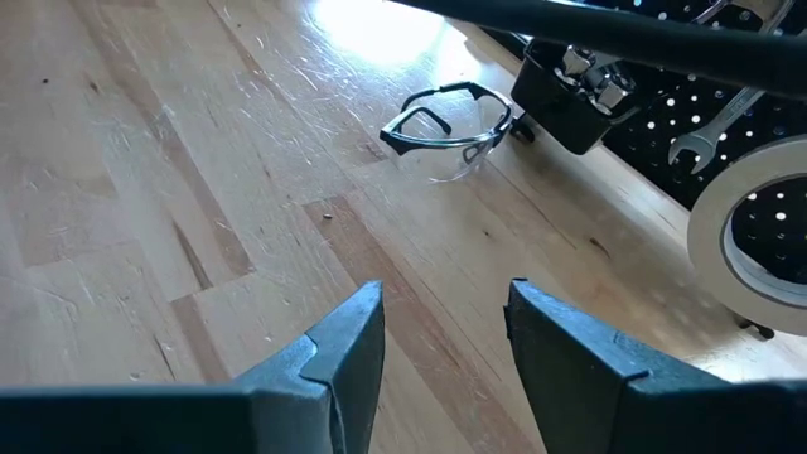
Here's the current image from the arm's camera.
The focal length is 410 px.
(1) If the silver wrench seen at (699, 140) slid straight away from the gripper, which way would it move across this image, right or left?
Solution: right
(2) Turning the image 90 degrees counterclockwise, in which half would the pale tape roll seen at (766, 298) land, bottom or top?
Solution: top
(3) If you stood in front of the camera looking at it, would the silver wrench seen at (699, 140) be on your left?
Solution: yes
